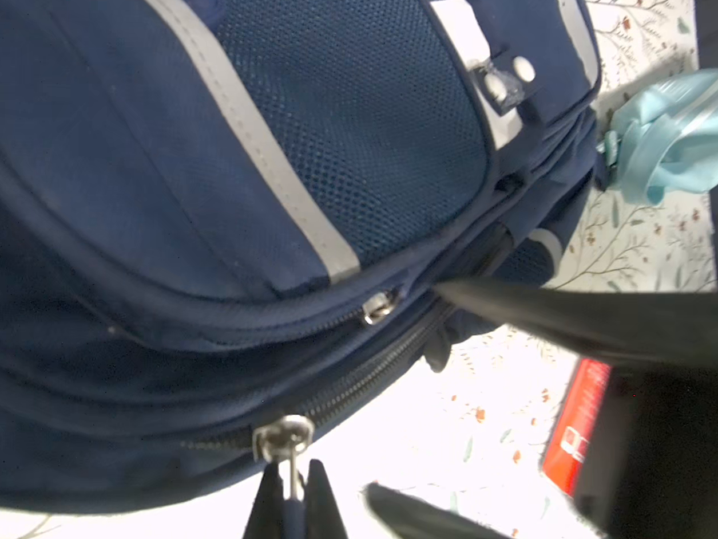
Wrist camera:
Operator: Tell me how far into the scene point (2, 517) sits, measured from the camera. [centimetres] Reply in plain English.
Robot: Point (2, 517) has a depth from the camera of 14.8 cm.
Operator: Point (508, 365) and point (19, 149): distance? [centimetres] Reply in plain English.
Robot: The 3D distance between point (508, 365) and point (19, 149) comes to 35.1 cm.
Operator: How do point (328, 98) and point (508, 365) compare, which is closer to the camera? Reply in plain English.
Robot: From the camera's viewpoint, the closer of point (328, 98) and point (508, 365) is point (328, 98).
Operator: I'd like the distance from the camera to point (120, 530). [centimetres] Reply in plain English.
Robot: From the viewpoint of this photo, point (120, 530) is 17.7 cm away.
